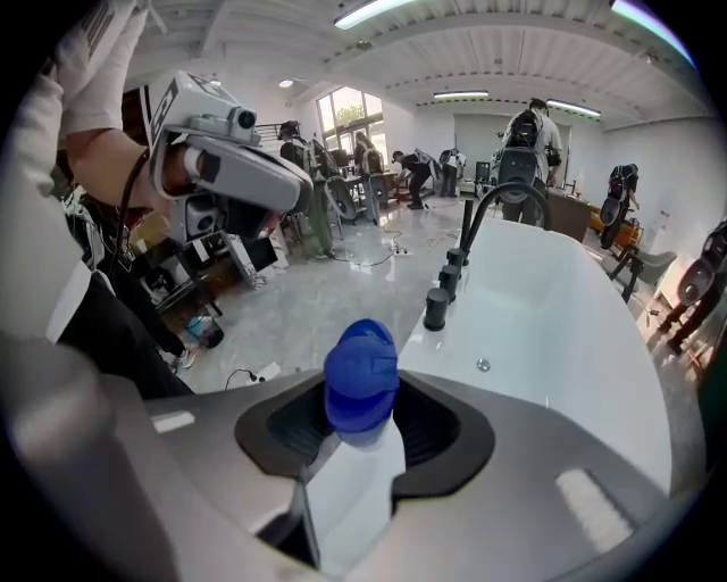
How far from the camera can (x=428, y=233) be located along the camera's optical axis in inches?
90.62

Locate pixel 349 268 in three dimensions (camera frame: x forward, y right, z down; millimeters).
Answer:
(1776, -184, -199)

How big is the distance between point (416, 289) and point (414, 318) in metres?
0.33

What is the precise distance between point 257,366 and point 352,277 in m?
1.08

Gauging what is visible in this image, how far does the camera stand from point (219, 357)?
1.01 m

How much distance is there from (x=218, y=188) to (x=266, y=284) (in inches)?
76.19

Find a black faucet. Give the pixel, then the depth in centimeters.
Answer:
(478, 218), 41.5 centimeters

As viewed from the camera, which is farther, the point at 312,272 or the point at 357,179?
the point at 357,179

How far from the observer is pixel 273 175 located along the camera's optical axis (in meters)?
0.09

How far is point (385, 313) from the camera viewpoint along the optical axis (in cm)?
121.5

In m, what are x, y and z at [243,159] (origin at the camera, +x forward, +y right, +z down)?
(0.082, -0.081, -0.084)

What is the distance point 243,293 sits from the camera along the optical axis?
65.28 inches

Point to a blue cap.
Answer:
(361, 382)

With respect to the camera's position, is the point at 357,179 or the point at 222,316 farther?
the point at 357,179

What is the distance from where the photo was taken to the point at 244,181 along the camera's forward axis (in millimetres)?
88

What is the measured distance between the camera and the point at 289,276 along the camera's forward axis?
1799 mm

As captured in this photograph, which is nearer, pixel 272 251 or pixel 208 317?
pixel 208 317

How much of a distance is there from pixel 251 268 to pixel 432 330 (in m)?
1.85

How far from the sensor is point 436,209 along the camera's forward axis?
3.32 m
